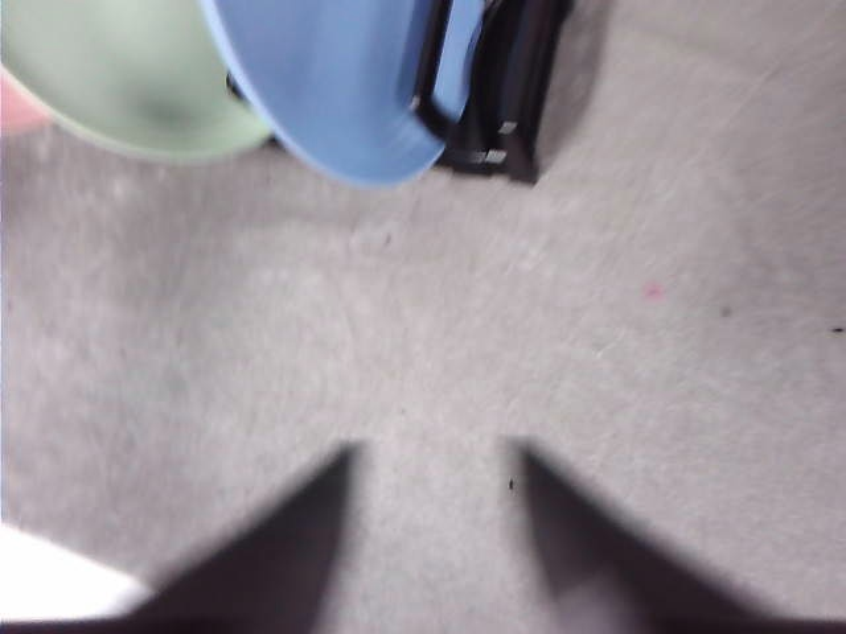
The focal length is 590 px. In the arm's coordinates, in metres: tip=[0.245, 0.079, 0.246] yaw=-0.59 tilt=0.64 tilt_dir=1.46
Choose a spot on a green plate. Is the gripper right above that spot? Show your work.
Green plate: at (120, 79)
Going straight down, the gripper lands at: (561, 439)
Gap right in the picture ≈ -0.228 m
Gap up in the picture ≈ 0.199 m
Picture right, in the arm's axes = (cos(yaw), sin(yaw)) = (cos(-0.59), sin(-0.59)) = (0.831, -0.556)
Picture up, in the arm's axes = (-sin(yaw), cos(yaw)) = (0.556, 0.831)
Move = gap right × picture right + gap up × picture up = -0.228 × (0.831, -0.556) + 0.199 × (0.556, 0.831) = (-0.079, 0.292) m
Target = tip + move = (0.245, 0.079) + (-0.079, 0.292) = (0.166, 0.371) m
Length of the move = √((-0.079)² + 0.292²) = 0.302 m
Lined up (within 0.02 m)? 0.302 ≥ 0.02, so no
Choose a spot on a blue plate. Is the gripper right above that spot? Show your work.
Blue plate: at (332, 79)
Going straight down, the gripper lands at: (561, 439)
Gap right in the picture ≈ -0.082 m
Gap up in the picture ≈ 0.159 m
Picture right, in the arm's axes = (cos(yaw), sin(yaw)) = (cos(-0.59), sin(-0.59)) = (0.831, -0.556)
Picture up, in the arm's axes = (-sin(yaw), cos(yaw)) = (0.556, 0.831)
Move = gap right × picture right + gap up × picture up = -0.082 × (0.831, -0.556) + 0.159 × (0.556, 0.831) = (0.020, 0.178) m
Target = tip + move = (0.245, 0.079) + (0.020, 0.178) = (0.265, 0.257) m
Length of the move = √(0.020² + 0.178²) = 0.179 m
Lined up (within 0.02 m)? 0.179 ≥ 0.02, so no
